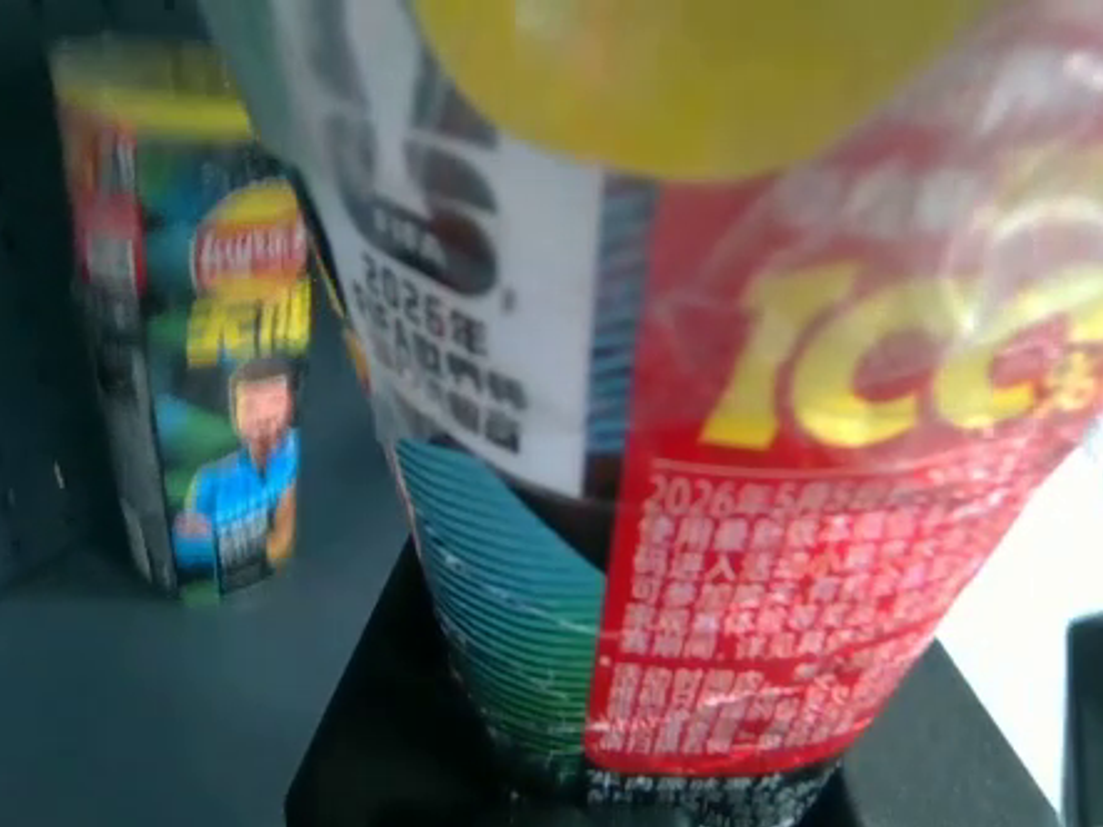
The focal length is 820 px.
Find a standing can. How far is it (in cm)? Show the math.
Location: (207, 374)
Endpoints: (85, 328), (312, 302)
Span in pixels = sqrt((312 - 85)^2 + (328 - 302)^2) = 228 px
Real span ≈ 7.3 cm
Depth = focal length * real span / span in pixels = 820 * 7.3 / 228 = 26.3 cm
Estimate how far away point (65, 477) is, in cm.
32.7
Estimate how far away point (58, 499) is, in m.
0.328
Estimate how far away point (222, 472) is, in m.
0.303
